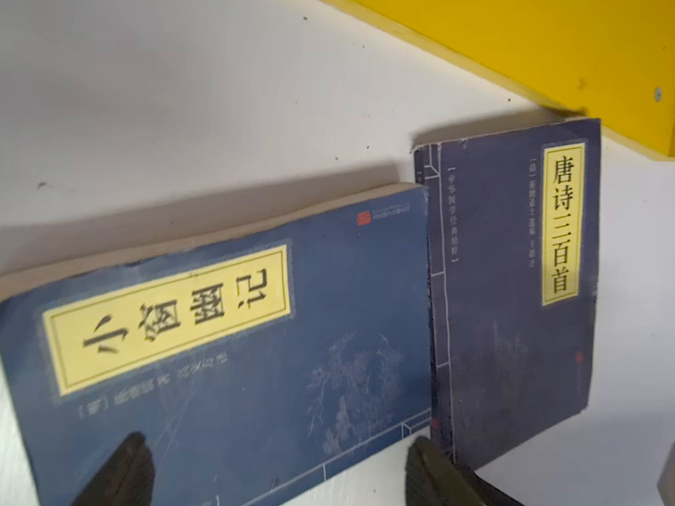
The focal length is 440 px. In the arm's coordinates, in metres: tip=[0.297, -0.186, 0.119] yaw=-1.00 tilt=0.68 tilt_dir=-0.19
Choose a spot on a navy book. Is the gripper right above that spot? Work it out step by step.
Navy book: at (238, 342)
Spot straight below the gripper: (171, 343)
Gap right in the image ~ 0.028 m
Gap up in the image ~ -0.005 m
Image right, in the arm's axes = (cos(yaw), sin(yaw)) = (cos(-1.00), sin(-1.00)) = (0.540, -0.841)
Image up, in the arm's axes = (-sin(yaw), cos(yaw)) = (0.841, 0.540)
Move = gap right * image right + gap up * image up = 0.028 * (0.540, -0.841) + (-0.005) * (0.841, 0.540) = (0.011, -0.026) m
Target = tip + move = (0.297, -0.186) + (0.011, -0.026) = (0.308, -0.212) m
Length of the move = sqrt(0.011**2 + (-0.026)**2) = 0.028 m
Lined up (within 0.02 m)? 0.028 >= 0.02, so no
